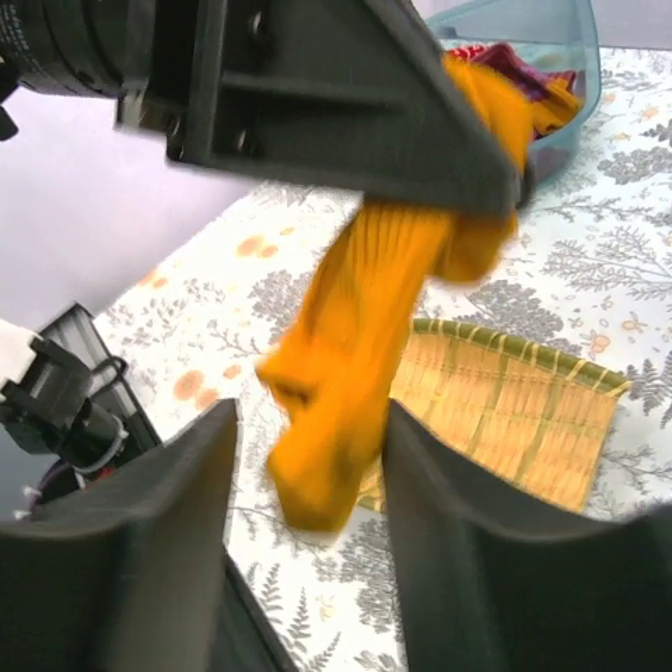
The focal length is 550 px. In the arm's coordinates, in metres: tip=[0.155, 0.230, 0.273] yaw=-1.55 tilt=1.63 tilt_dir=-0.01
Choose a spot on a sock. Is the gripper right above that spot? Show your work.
Sock: pixel (361, 336)
Spot straight below the gripper: (307, 412)
Gap right in the image ≈ 0.021 m
Gap up in the image ≈ 0.009 m
Image right, in the arm's axes = (cos(yaw), sin(yaw)) = (cos(-1.55), sin(-1.55)) = (0.021, -1.000)
Image up, in the arm's axes = (-sin(yaw), cos(yaw)) = (1.000, 0.021)
Move = gap right × image right + gap up × image up = 0.021 × (0.021, -1.000) + 0.009 × (1.000, 0.021) = (0.009, -0.021) m
New position = tip + move = (0.155, 0.230) + (0.009, -0.021) = (0.164, 0.209) m
Distance to move = √(0.009² + (-0.021)²) = 0.023 m
Lined up (within 0.02 m)? 0.023 ≥ 0.02, so no
